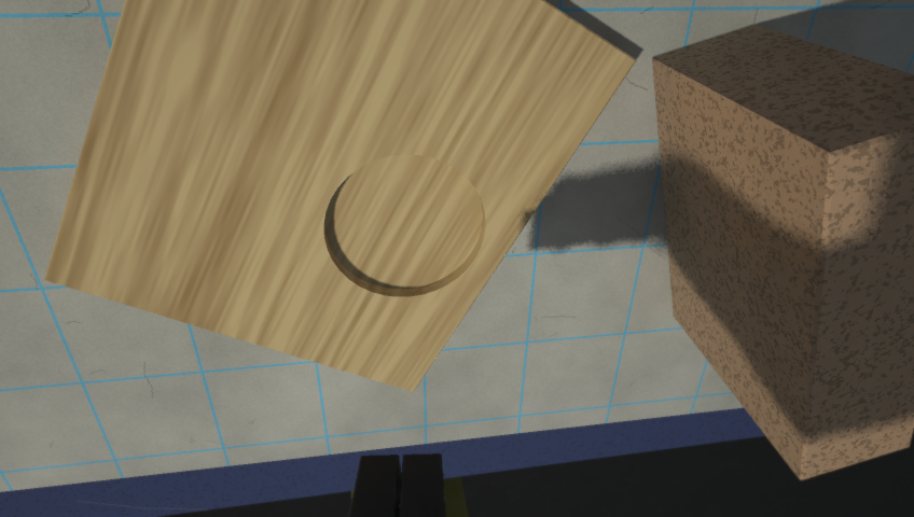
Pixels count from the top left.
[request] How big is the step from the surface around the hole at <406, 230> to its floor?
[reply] 0.5 centimeters
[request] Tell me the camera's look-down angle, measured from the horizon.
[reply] 57 deg
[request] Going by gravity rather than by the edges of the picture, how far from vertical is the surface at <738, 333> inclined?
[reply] 0 deg
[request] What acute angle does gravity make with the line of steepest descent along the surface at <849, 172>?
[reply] 90 deg
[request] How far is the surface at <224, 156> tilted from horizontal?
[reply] 0 deg
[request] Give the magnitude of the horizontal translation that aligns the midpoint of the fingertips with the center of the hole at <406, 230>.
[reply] 1.8 centimeters
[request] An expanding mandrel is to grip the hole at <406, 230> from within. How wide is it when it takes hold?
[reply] 5.2 centimeters
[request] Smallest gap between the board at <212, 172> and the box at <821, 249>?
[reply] 0.8 centimeters
